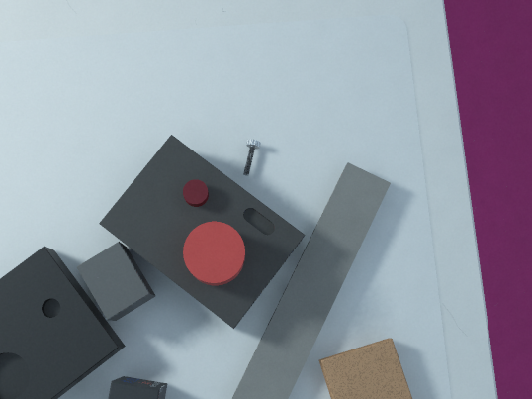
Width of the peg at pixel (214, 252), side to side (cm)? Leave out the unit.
3.7
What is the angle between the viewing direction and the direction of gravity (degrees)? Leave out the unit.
12
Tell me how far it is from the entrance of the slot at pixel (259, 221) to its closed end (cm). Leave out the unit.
0.4
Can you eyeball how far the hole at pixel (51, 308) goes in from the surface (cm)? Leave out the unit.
0.6
